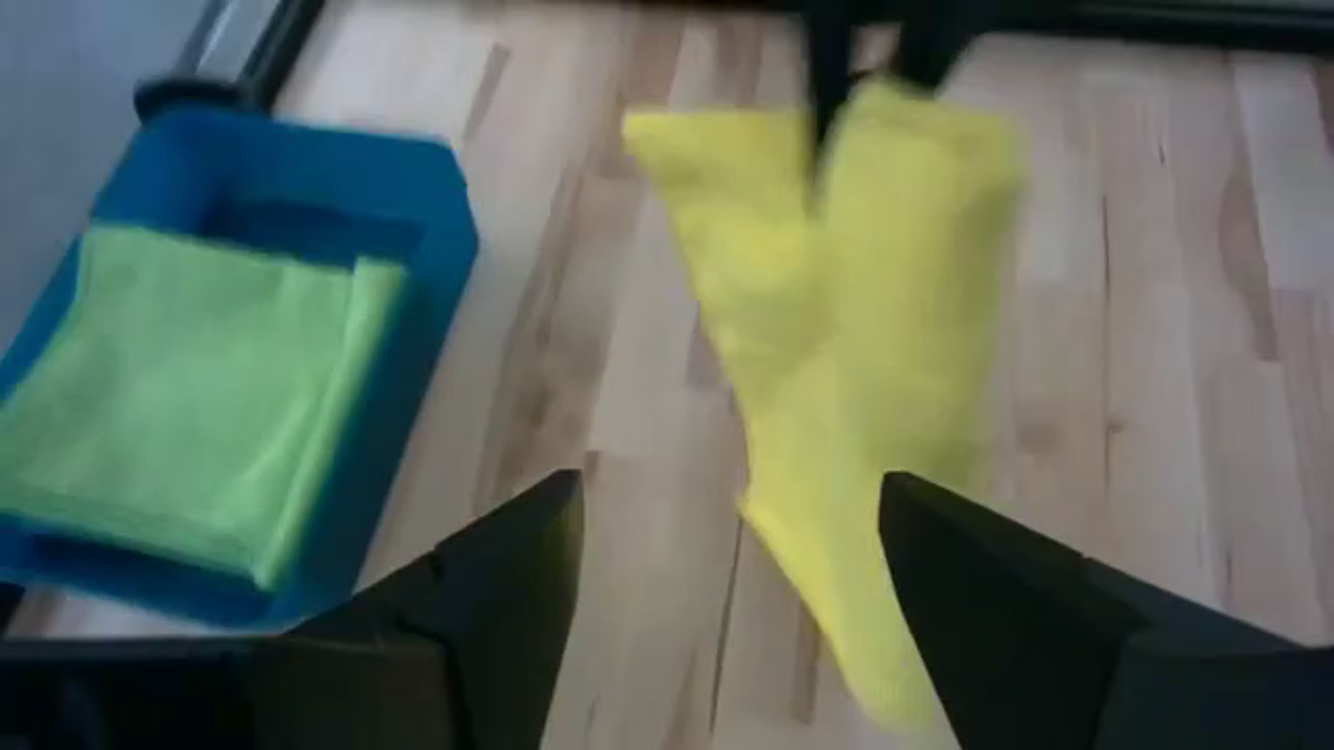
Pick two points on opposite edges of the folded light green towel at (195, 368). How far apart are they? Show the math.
Real size ≈ 15.3 cm
Edge pixels: (144, 550), (229, 249)
Apparent size = √((229 - 144)² + (550 - 249)²) = 313 px
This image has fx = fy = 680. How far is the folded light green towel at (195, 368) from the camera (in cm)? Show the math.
Distance from the camera = focal length × real size / apparent size = 680 × 15.3 / 313 = 33.2 cm
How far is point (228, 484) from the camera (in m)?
0.315
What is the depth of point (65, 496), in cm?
30.6
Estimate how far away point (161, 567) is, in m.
0.312
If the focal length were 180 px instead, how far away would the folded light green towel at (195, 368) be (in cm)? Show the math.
Distance from the camera = focal length × real size / apparent size = 180 × 15.3 / 313 = 8.8 cm
